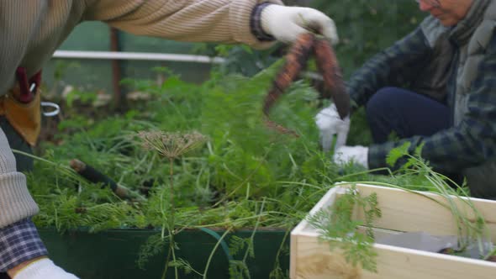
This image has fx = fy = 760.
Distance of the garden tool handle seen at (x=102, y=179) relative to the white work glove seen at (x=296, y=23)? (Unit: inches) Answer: Around 22.9 in.
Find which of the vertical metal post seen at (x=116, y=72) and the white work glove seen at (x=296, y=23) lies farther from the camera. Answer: The vertical metal post.
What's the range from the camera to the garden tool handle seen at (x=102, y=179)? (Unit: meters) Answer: Around 1.767 m.
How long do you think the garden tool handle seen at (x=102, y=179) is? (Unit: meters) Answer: Around 0.186 m.
